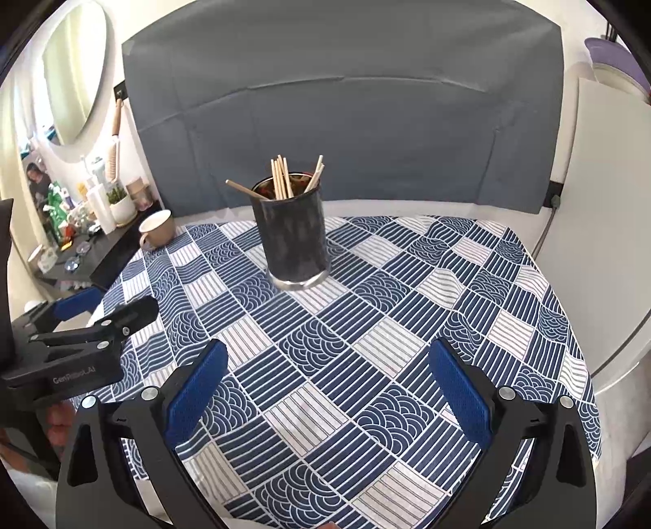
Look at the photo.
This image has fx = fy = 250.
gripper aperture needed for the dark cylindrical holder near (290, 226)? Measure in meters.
0.096 meters

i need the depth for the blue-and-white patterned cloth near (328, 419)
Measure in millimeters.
254 millimeters

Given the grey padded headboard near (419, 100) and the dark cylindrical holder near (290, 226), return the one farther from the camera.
The grey padded headboard

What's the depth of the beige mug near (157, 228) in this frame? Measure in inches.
20.0 inches

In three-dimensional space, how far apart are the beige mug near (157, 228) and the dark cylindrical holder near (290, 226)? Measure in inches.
15.8 inches

